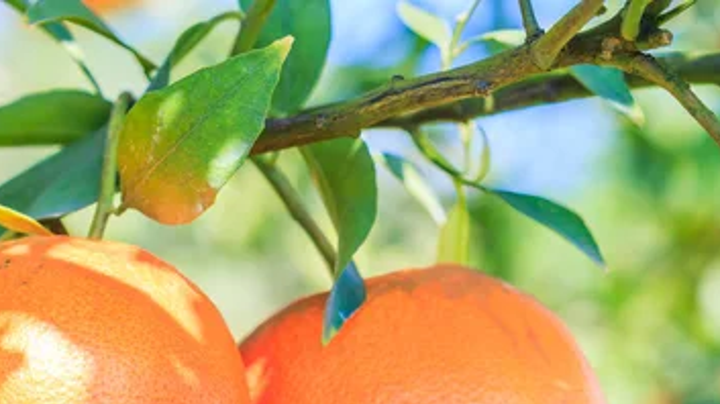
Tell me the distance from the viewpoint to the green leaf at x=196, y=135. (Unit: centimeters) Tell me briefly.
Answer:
Roughly 39.7 centimetres.
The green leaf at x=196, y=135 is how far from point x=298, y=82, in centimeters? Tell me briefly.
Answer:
Estimated: 5.8 centimetres.
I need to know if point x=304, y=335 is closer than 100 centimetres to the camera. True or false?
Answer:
true
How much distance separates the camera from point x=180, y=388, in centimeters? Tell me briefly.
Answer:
Point x=180, y=388 sits about 38.3 centimetres away.
